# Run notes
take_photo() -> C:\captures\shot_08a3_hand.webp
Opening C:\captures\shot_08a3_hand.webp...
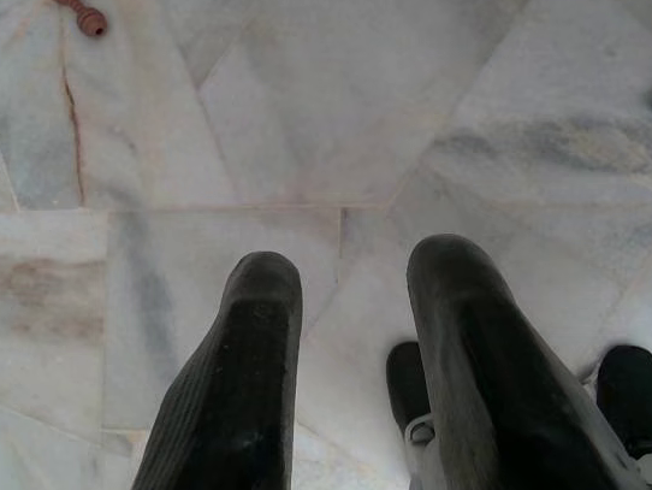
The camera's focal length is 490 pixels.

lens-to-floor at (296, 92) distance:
0.68m
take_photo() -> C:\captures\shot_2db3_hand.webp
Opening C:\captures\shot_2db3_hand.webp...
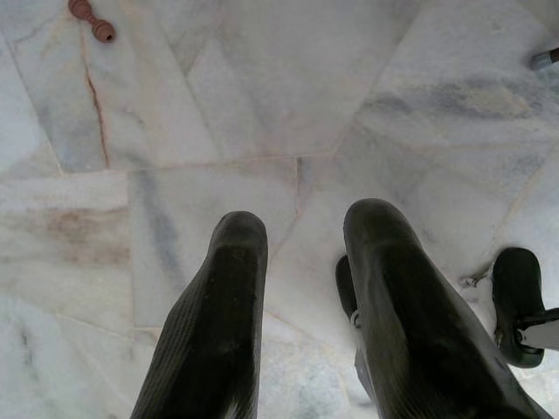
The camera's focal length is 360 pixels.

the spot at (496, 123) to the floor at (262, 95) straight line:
0.41m
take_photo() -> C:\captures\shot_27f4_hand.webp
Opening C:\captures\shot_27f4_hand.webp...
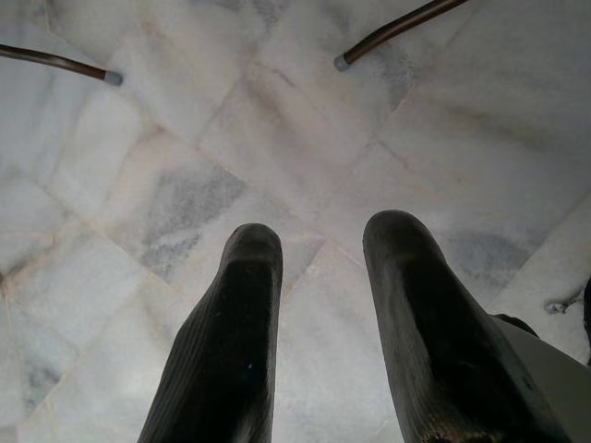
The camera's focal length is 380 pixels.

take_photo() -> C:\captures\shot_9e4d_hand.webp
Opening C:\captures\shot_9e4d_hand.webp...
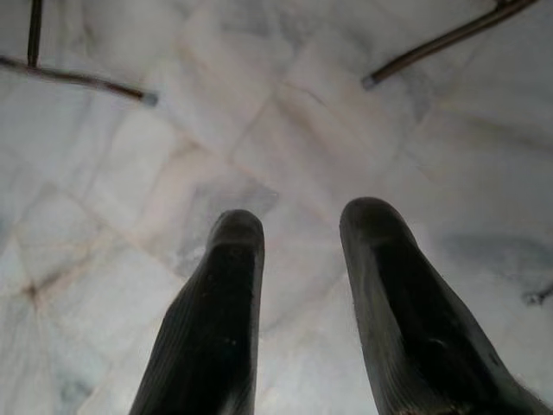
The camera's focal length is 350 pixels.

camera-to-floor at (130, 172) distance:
0.77m
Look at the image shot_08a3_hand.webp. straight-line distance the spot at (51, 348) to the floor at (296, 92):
0.50m
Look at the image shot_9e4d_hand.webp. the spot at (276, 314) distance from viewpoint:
0.65m
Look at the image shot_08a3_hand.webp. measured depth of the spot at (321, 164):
0.67m
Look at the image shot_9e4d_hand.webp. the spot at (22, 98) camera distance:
0.85m
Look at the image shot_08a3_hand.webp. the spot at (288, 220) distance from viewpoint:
0.67m
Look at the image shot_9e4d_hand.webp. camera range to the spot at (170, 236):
0.71m
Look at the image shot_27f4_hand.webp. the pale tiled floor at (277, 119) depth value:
0.68m
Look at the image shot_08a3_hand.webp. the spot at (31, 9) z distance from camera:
0.74m
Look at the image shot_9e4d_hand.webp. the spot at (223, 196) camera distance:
0.70m
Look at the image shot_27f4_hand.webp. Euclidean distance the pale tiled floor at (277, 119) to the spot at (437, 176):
0.29m
